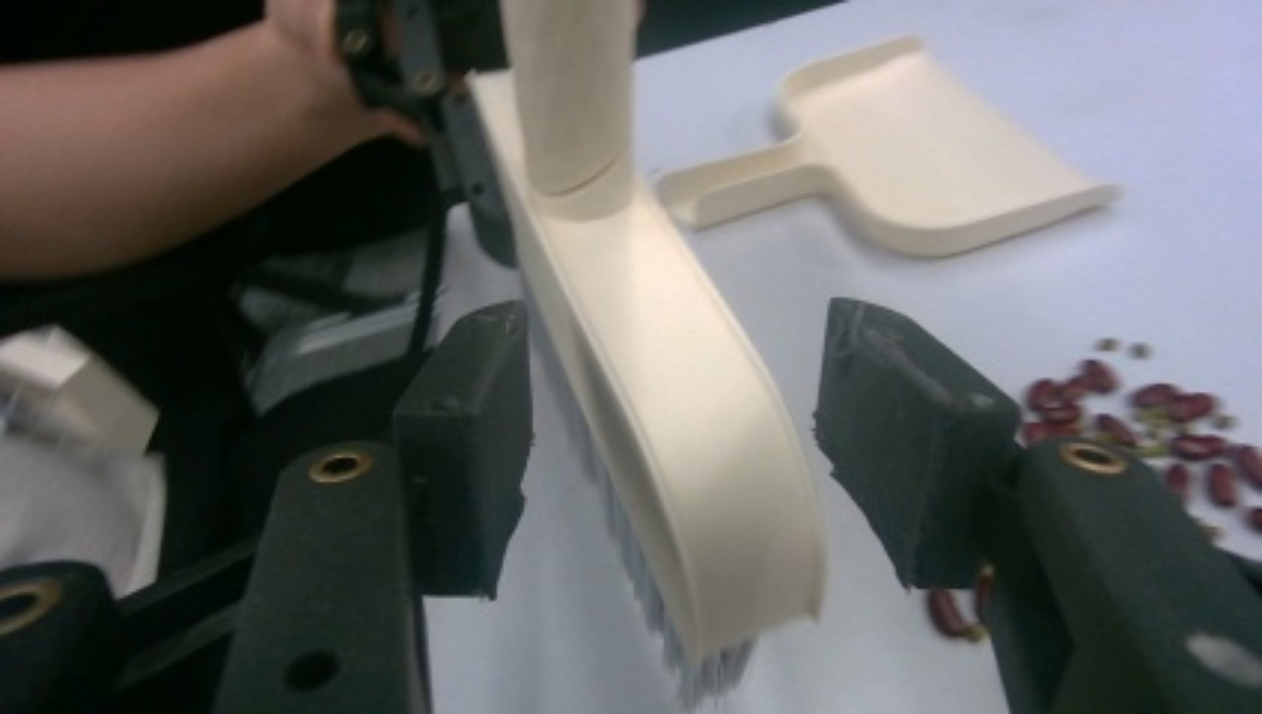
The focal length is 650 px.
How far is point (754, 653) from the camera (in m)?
0.20
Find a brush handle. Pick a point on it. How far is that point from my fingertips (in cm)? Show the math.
Where the fingertips would meet: pixel (681, 394), depth ≈ 11.2 cm
Brush handle: pixel (567, 37), depth ≈ 10.1 cm
Forward = object depth - fingertip depth = 10.1 - 11.2 = -1.1 cm
Right of the fingertips ≈ -1.9 cm
Down from the fingertips ≈ -5.7 cm
Total distance = √(forward² + right² + down²) = √((-1.1)² + (-1.9)² + (-5.7)²) = 6.1 cm
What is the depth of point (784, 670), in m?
0.19
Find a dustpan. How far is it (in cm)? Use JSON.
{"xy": [945, 182], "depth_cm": 31.7}
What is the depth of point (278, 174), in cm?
29.7
